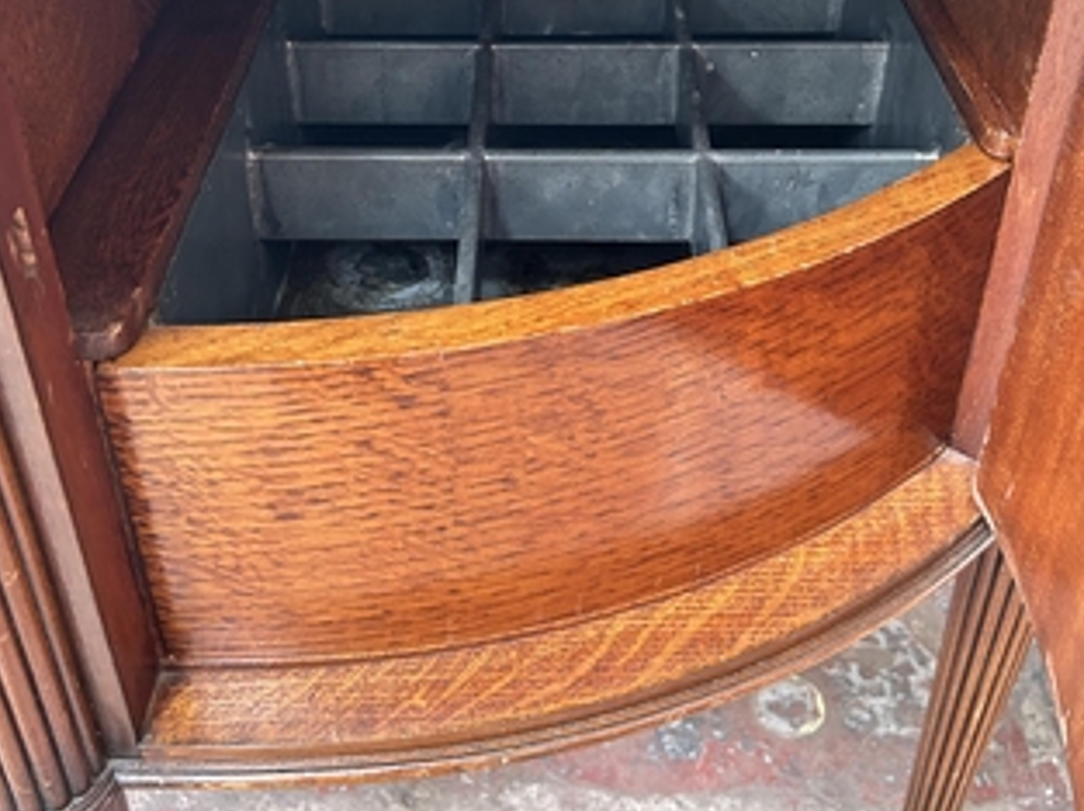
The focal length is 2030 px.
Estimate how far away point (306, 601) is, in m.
0.823
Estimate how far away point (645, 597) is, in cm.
87.6
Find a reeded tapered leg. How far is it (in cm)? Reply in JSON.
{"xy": [950, 750], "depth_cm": 111.7}
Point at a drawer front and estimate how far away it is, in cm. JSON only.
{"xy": [542, 434], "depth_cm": 79.5}
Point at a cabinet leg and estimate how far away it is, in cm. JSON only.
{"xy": [12, 618], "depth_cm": 74.9}
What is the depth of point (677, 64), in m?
1.057
